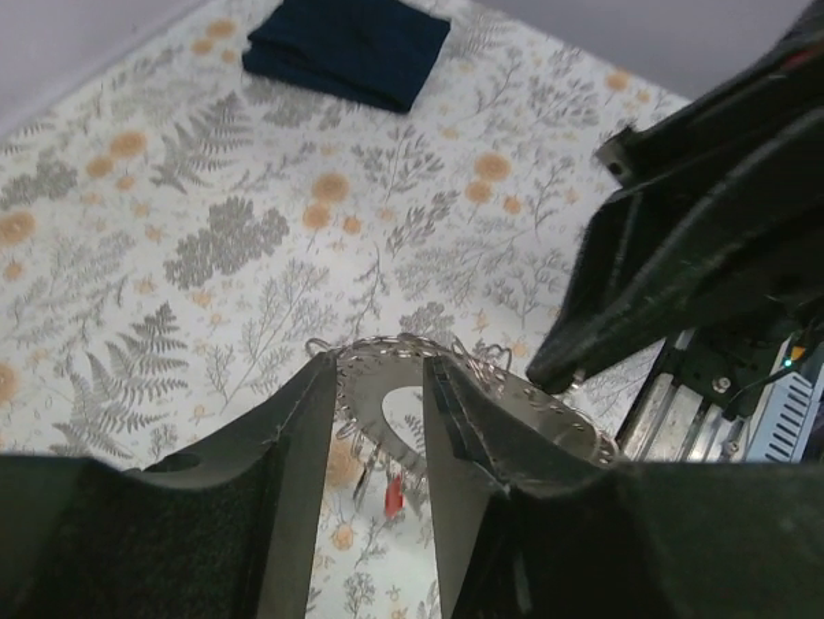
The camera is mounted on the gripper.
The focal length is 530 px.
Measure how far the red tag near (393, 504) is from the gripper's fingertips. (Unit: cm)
31.4 cm.
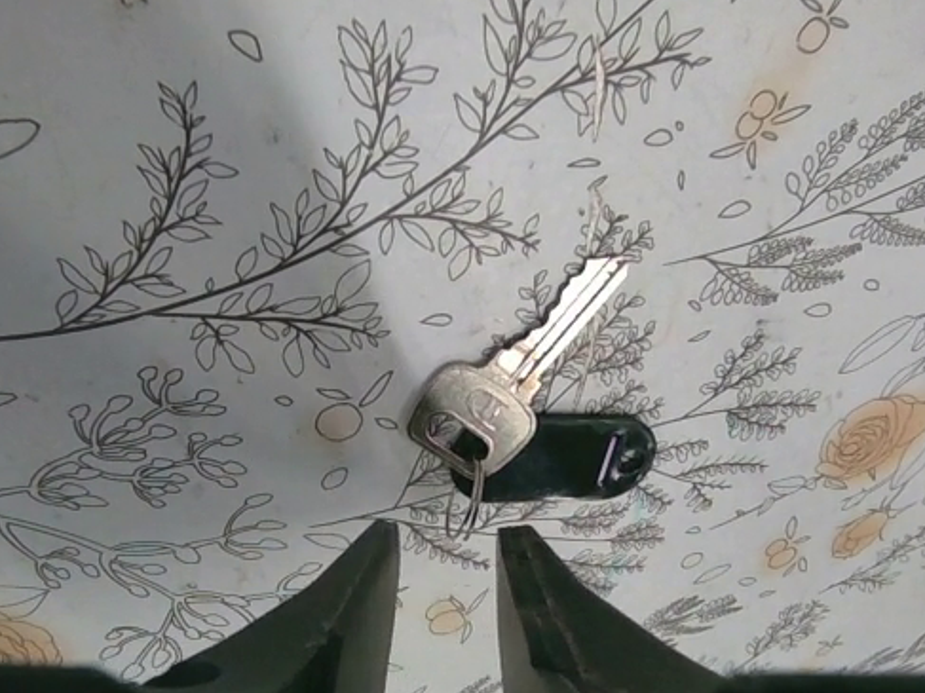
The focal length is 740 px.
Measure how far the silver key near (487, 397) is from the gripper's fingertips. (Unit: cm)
3.0 cm.
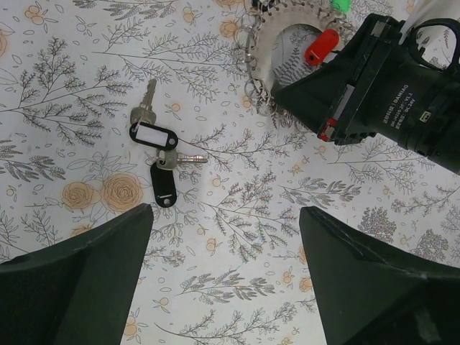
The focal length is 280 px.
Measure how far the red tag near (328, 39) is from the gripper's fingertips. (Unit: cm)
27.2 cm.
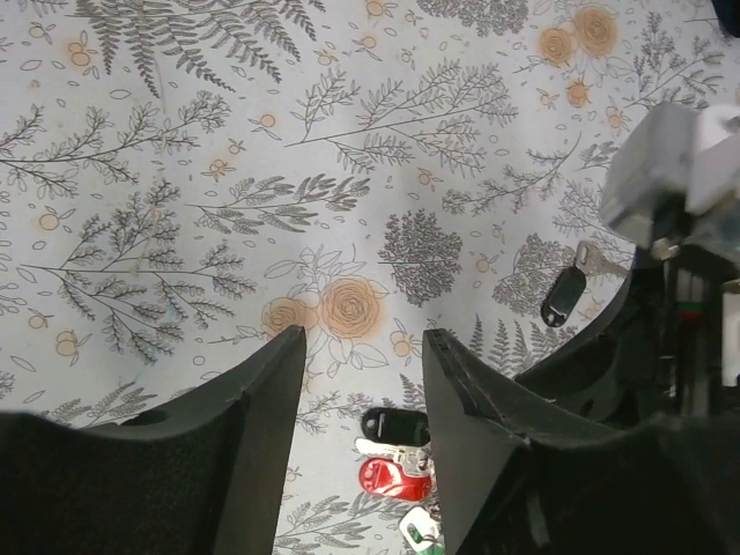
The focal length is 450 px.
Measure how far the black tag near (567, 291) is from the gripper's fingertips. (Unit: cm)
23.2 cm.
